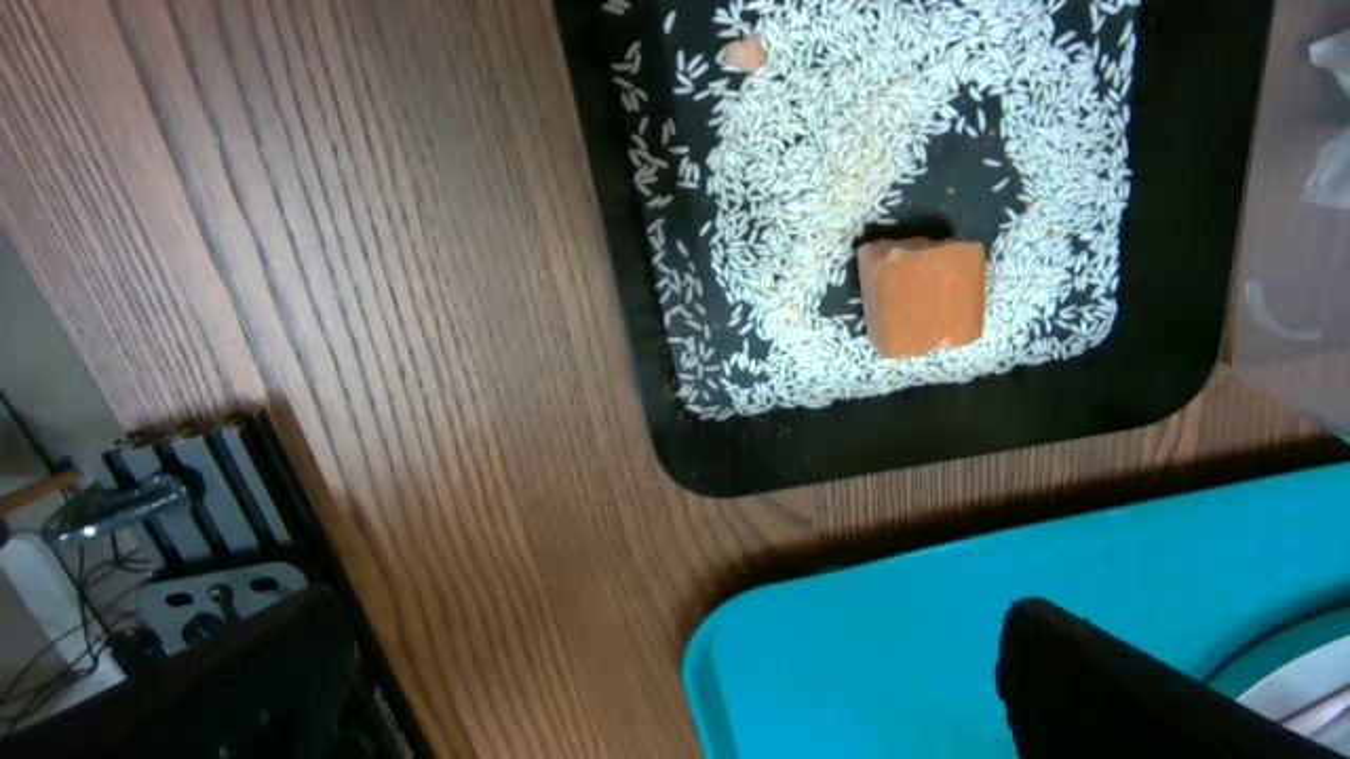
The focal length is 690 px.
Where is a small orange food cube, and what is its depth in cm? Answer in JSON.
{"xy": [920, 275], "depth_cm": 22.2}
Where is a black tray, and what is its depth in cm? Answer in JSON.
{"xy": [1108, 391], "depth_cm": 26.2}
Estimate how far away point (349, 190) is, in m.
0.229
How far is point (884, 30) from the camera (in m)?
0.211
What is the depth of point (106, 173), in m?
0.225
